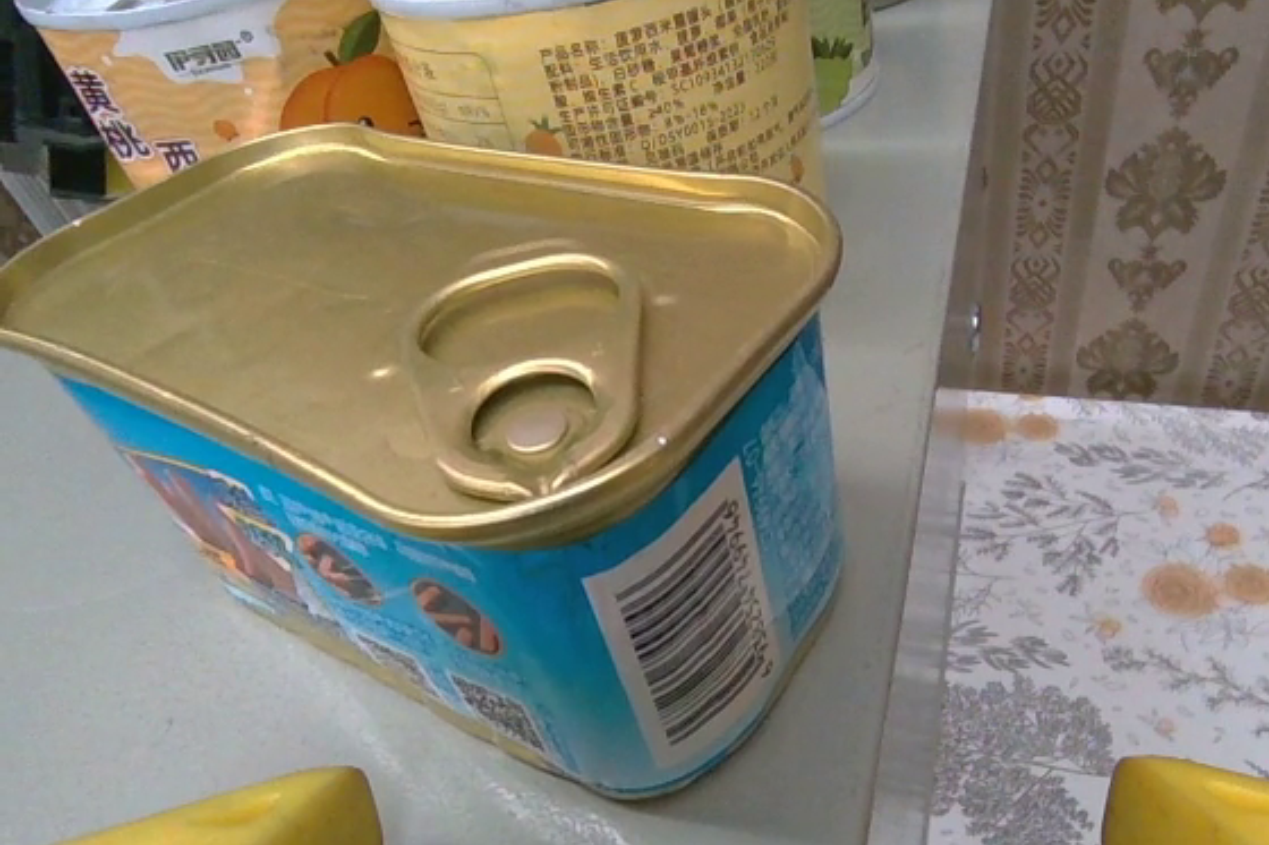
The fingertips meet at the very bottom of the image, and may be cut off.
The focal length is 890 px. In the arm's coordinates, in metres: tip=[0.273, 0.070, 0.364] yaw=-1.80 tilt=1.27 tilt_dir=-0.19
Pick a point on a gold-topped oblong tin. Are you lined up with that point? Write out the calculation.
Gold-topped oblong tin: pixel (275, 297)
Spot straight below the gripper: (742, 805)
Gap right in the image ≈ -0.042 m
Gap up in the image ≈ 0.036 m
Image right, in the arm's axes = (cos(yaw), sin(yaw)) = (cos(-1.80), sin(-1.80)) = (-0.227, -0.974)
Image up, in the arm's axes = (-sin(yaw), cos(yaw)) = (0.974, -0.227)
Move = gap right × image right + gap up × image up = -0.042 × (-0.227, -0.974) + 0.036 × (0.974, -0.227) = (0.045, 0.033) m
Target = tip + move = (0.273, 0.070) + (0.045, 0.033) = (0.318, 0.103) m
Length of the move = √(0.045² + 0.033²) = 0.056 m
Lined up (within 0.02 m)? 0.056 ≥ 0.02, so no
